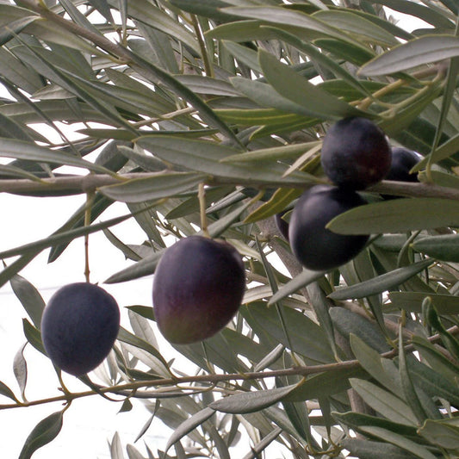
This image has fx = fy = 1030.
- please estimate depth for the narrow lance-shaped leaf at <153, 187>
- 23 cm
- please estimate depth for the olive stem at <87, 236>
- 26 cm
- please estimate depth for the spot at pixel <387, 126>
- 24 cm
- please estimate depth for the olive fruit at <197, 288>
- 23 cm
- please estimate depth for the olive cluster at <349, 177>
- 22 cm
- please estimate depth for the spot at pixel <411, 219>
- 24 cm
